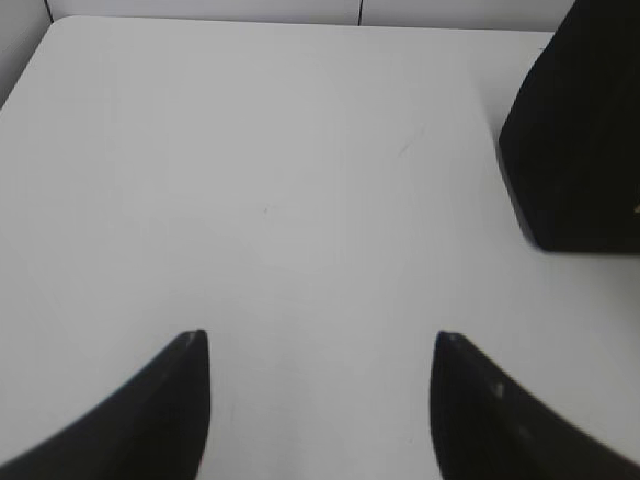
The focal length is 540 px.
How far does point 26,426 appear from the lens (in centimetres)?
32.4

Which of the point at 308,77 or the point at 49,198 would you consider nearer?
the point at 49,198

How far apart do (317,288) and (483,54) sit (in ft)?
1.286

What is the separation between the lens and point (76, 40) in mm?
610

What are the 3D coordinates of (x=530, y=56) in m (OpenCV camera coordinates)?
(0.246, -0.214, 0.634)

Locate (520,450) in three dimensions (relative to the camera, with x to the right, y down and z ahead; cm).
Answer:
(3.0, 3.1, 8.2)

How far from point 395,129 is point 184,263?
0.815 feet

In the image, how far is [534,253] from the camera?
43.2 cm

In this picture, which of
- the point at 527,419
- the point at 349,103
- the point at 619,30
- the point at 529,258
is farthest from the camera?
the point at 349,103

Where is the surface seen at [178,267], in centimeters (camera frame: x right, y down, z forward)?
(-10.7, 2.1, 40.6)

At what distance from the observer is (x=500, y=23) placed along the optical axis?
67.7 cm

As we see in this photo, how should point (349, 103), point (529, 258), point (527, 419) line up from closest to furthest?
point (527, 419) → point (529, 258) → point (349, 103)

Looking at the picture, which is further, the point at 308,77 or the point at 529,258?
the point at 308,77

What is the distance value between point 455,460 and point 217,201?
0.374 m

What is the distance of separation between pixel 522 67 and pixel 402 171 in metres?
0.239

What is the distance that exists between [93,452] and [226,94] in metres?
0.515

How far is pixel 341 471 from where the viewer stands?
0.317m

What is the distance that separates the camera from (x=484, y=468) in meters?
0.094

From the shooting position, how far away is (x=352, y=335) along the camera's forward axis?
37.6 centimetres

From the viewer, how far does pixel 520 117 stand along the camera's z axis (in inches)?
18.67

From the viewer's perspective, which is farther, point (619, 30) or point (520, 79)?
point (520, 79)

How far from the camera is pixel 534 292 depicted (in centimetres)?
40.8

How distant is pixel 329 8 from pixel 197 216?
0.348 meters
